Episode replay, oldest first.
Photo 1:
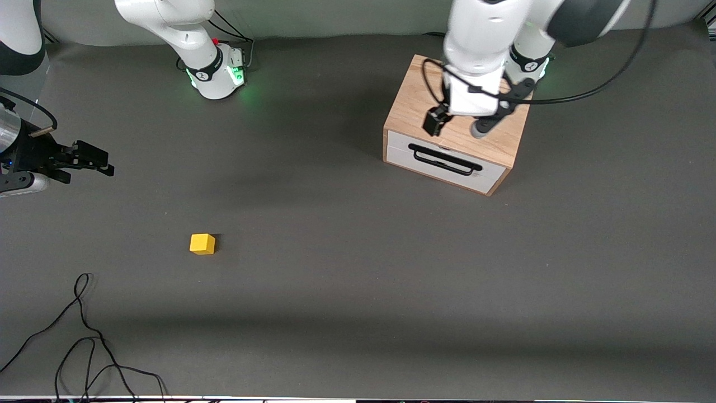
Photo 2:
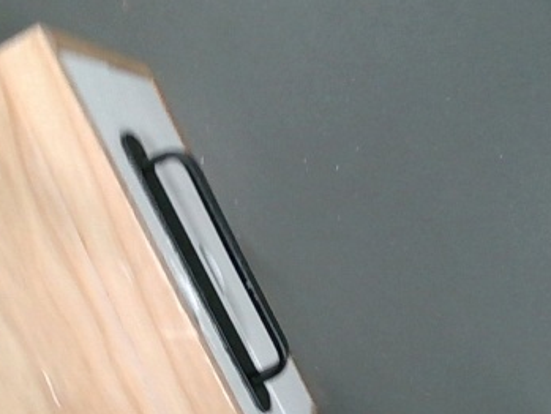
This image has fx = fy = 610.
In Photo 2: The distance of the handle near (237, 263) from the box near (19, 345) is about 143 mm.
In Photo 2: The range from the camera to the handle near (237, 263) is 393 mm.
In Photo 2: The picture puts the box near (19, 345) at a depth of 358 mm.
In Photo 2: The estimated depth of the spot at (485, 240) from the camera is 539 mm.
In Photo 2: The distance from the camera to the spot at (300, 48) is 536 mm.
